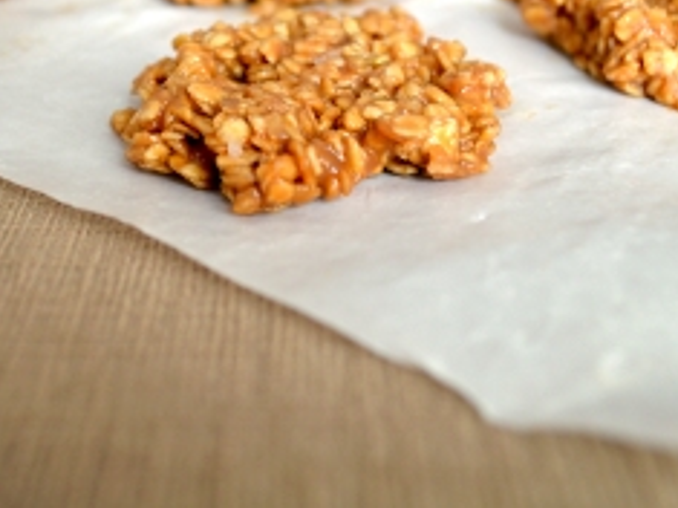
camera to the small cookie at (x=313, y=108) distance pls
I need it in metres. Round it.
0.27 metres

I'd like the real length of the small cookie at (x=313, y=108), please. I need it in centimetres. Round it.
6 centimetres

